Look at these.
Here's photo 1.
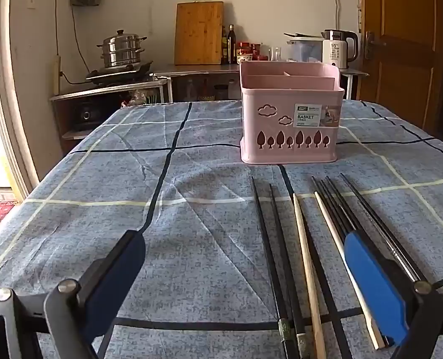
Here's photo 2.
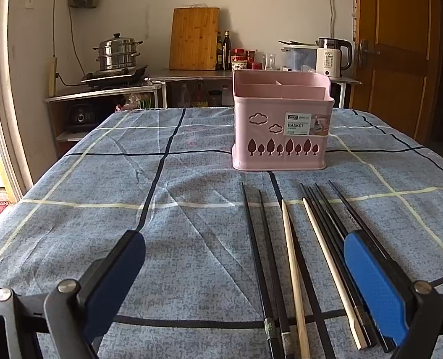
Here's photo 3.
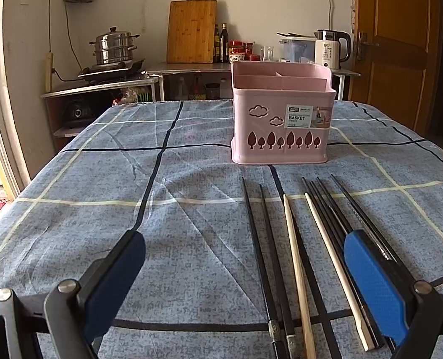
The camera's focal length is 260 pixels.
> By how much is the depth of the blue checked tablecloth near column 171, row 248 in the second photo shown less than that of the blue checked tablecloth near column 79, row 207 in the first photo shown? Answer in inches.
1.9 in
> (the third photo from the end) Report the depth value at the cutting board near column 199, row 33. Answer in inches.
Roughly 57.3 in
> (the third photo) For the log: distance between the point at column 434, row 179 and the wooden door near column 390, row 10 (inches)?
Roughly 59.0 in
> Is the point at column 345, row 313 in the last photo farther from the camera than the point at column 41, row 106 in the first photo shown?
No
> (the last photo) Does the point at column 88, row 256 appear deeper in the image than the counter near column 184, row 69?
No
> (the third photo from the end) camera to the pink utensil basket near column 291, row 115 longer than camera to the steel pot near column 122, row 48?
No
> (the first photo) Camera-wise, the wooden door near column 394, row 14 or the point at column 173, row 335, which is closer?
The point at column 173, row 335
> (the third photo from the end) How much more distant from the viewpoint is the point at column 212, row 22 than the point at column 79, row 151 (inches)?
Roughly 38.8 in
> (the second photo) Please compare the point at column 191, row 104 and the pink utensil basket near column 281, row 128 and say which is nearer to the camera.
The pink utensil basket near column 281, row 128
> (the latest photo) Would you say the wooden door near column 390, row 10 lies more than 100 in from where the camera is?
No
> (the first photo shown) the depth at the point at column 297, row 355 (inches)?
Roughly 5.2 in
